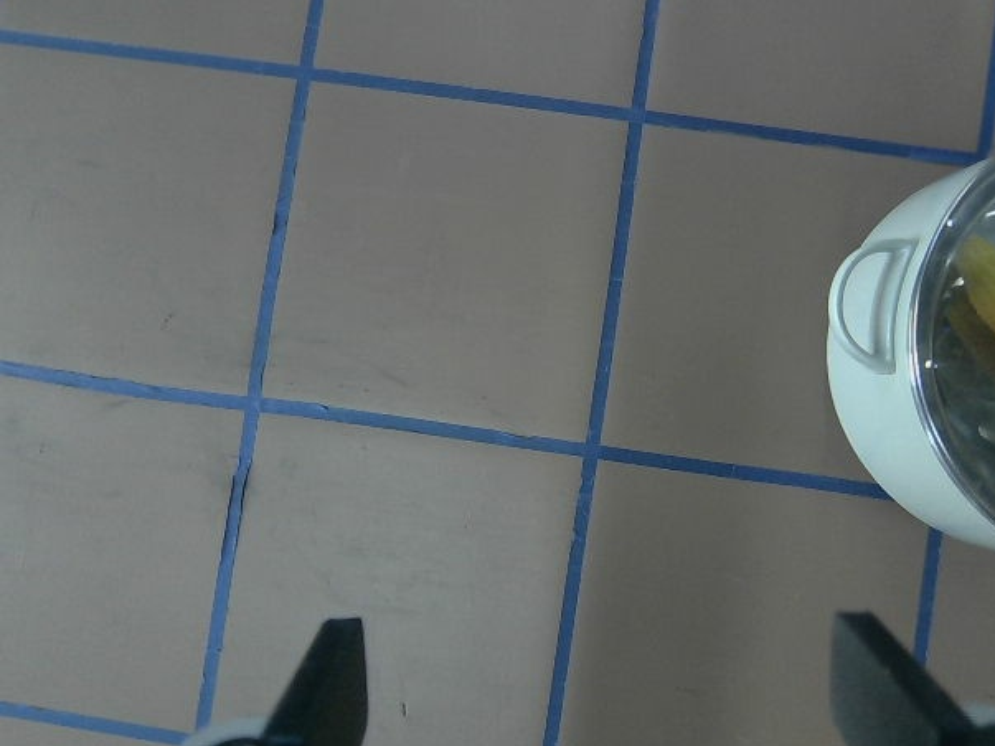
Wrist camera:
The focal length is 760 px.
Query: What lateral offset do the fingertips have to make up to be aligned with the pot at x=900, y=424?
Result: My estimate is 7.4 inches to the right.
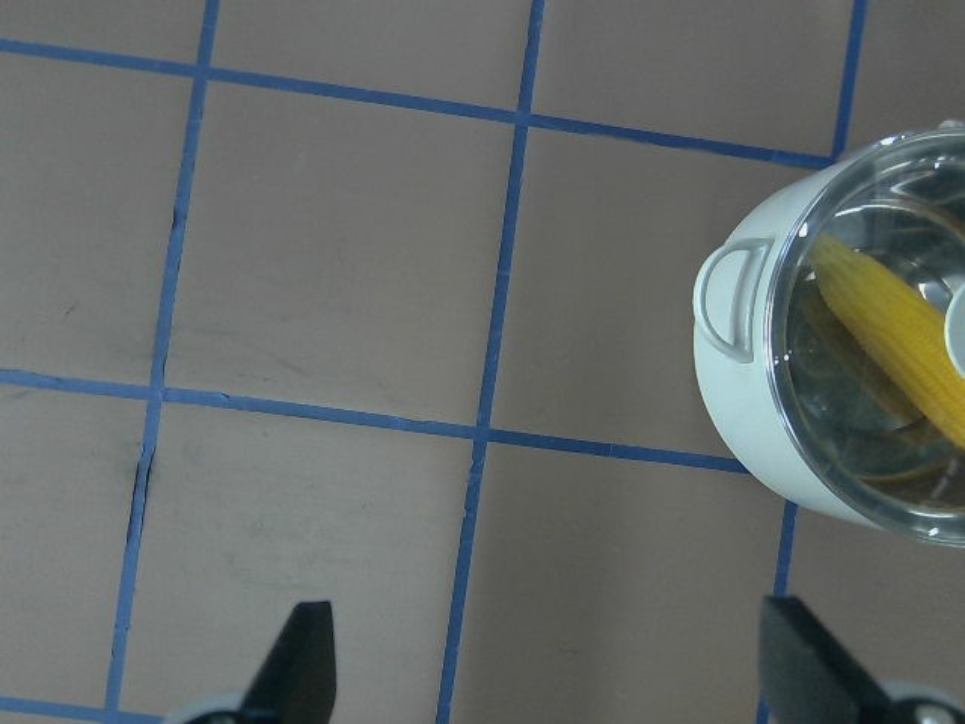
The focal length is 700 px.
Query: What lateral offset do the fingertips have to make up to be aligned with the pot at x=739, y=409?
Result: My estimate is 5.8 inches to the right.
